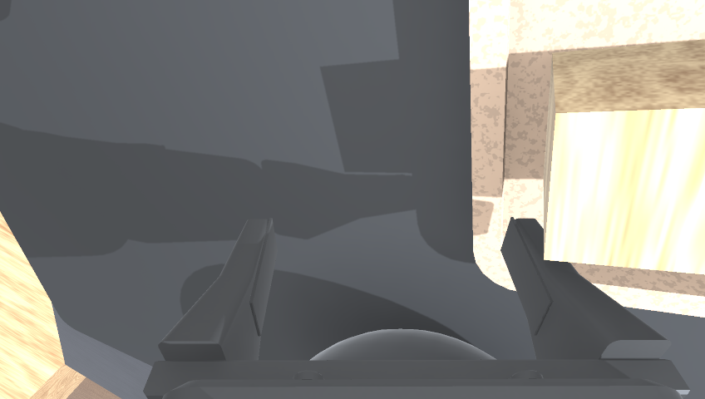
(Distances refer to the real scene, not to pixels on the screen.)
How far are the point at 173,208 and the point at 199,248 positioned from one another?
0.99 inches

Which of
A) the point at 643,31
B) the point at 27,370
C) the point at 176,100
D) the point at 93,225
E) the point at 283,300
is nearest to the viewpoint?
the point at 643,31

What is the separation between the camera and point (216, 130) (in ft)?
0.504

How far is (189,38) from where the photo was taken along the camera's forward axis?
0.440 ft

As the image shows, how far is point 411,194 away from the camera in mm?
139

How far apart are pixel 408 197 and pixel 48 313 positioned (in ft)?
4.042

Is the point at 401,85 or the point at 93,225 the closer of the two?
the point at 401,85

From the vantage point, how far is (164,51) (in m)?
0.141

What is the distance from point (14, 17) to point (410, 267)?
180mm

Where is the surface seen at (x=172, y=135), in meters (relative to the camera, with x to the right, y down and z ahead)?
(-0.072, -0.025, 0.164)

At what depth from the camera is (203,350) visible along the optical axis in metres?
0.068

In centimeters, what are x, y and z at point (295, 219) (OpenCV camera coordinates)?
(-2.3, 0.8, 16.7)

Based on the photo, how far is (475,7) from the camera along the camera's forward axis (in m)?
0.089

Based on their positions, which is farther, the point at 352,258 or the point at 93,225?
the point at 93,225

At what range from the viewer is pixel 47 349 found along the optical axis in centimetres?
99.0

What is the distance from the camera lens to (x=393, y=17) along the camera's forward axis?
108 millimetres

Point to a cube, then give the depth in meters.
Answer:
[627,157], 0.072 meters

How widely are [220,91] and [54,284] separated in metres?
0.252
